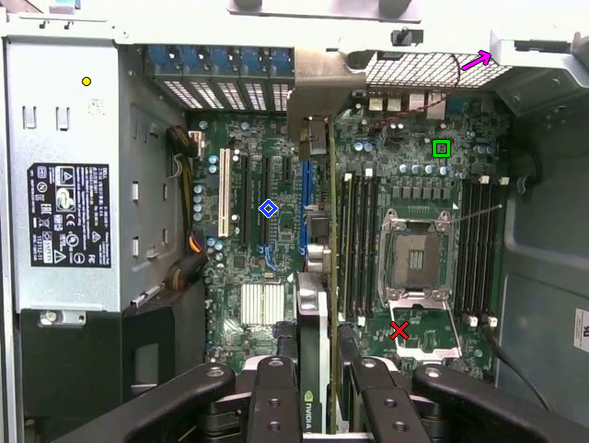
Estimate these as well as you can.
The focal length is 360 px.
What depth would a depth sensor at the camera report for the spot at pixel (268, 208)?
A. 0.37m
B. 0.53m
A. 0.37m
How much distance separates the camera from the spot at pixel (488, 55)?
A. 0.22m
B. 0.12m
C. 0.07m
A. 0.22m
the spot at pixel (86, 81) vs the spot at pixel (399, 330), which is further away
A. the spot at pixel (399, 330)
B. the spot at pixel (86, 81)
A. the spot at pixel (399, 330)
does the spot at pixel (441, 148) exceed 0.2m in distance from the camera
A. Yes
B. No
A. Yes
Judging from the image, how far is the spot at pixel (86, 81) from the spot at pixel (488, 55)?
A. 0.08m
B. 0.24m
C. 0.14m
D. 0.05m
B. 0.24m
